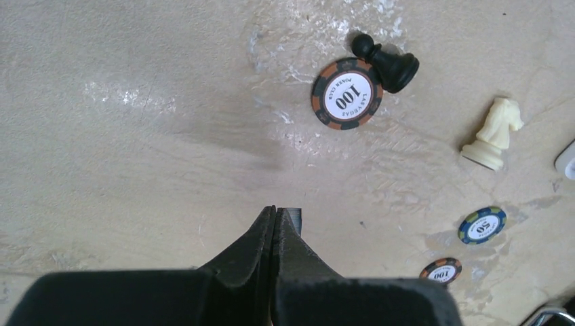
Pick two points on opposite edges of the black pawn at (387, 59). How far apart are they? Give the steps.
True size ≈ 3.1 cm
Edges: (365, 34), (408, 83)
Apparent size = √((408 - 365)² + (83 - 34)²) = 65 px
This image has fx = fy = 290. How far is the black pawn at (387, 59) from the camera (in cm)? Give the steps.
Depth = focal length × true size / apparent size = 290 × 3.1 / 65 = 13.8 cm
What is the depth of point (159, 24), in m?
0.128
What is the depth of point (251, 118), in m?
0.159
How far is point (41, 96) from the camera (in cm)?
13.7
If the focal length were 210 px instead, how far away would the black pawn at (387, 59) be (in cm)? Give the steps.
Depth = focal length × true size / apparent size = 210 × 3.1 / 65 = 10.0 cm
